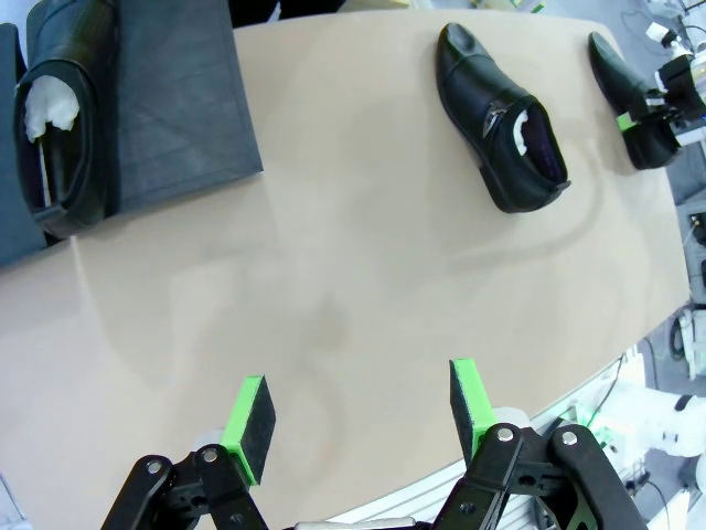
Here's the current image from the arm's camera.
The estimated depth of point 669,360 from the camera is 191 cm.
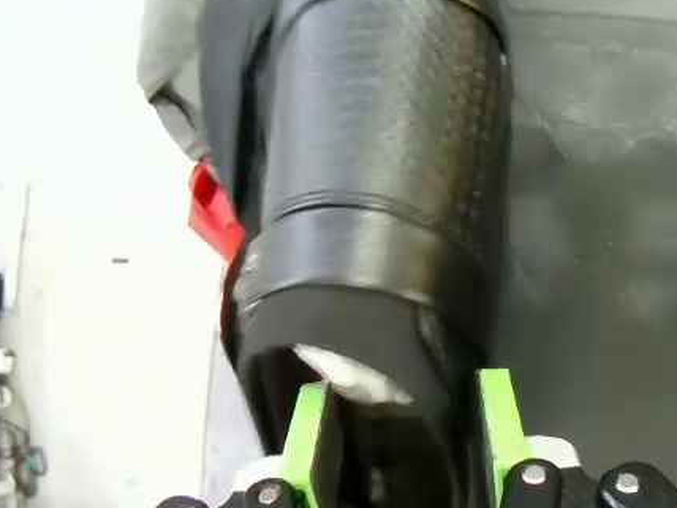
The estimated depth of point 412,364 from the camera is 13 cm.
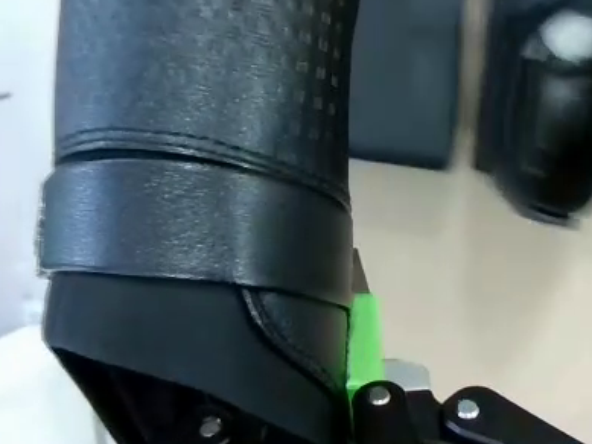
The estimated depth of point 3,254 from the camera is 198 cm.
